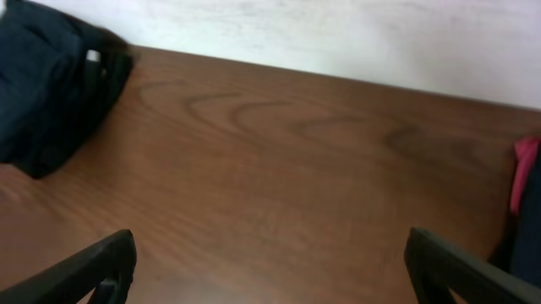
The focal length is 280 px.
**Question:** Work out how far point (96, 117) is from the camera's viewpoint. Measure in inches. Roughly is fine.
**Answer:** 19 inches

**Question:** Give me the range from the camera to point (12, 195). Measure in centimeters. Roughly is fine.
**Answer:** 47 centimeters

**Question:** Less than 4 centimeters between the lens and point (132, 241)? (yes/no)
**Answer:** no

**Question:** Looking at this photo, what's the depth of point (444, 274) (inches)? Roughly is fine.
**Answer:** 3 inches

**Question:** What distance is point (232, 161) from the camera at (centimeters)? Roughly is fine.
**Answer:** 42 centimeters

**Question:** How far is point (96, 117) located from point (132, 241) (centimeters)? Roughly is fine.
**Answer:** 48 centimeters

